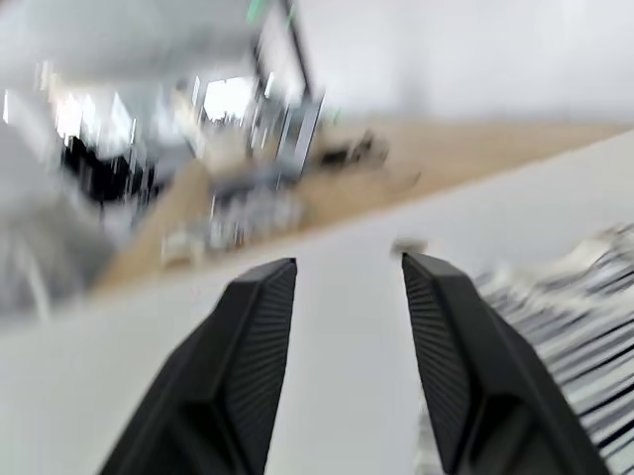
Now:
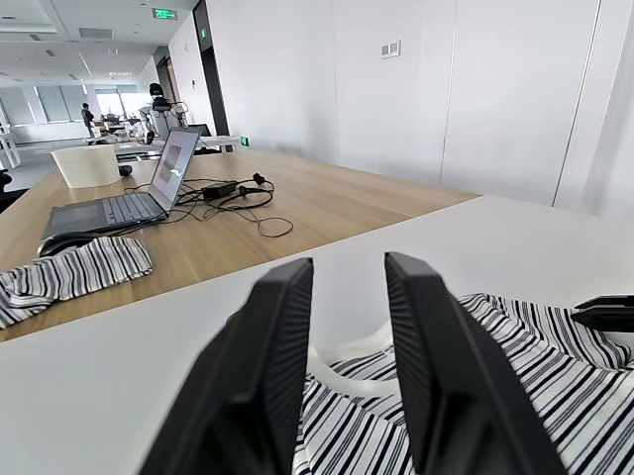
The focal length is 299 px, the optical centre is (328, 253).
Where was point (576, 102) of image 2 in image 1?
out of view
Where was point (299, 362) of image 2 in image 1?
on the gripper
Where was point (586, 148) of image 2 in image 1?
out of view
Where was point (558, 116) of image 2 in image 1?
out of view
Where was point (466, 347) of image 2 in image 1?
on the gripper
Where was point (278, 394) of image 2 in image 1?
on the gripper
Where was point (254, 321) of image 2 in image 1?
on the gripper
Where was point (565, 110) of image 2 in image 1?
out of view
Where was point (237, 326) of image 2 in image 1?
on the gripper
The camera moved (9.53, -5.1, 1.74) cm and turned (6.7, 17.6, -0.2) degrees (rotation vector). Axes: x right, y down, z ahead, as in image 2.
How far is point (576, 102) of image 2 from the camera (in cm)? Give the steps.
Same point in image 1: out of view, so can't triangulate
Depth by eye ~ 94.5 cm
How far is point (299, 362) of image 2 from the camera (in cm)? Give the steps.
Same point in image 1: it moves with the camera, so can't triangulate
Depth by eye ~ 7.3 cm
